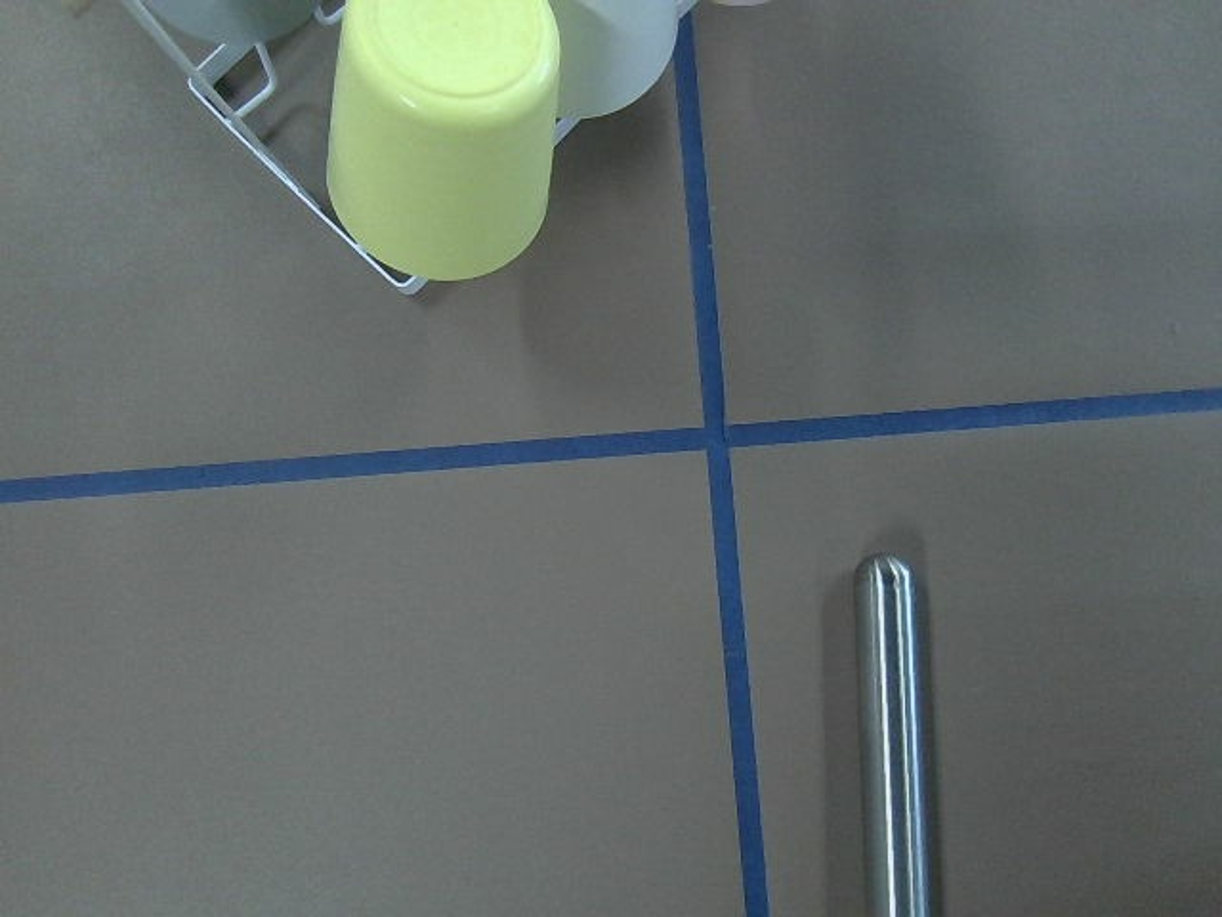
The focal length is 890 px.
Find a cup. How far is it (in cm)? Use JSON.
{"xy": [447, 85], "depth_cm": 23.0}
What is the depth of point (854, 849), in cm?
37.5
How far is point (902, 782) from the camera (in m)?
0.362
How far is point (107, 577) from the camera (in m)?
0.378
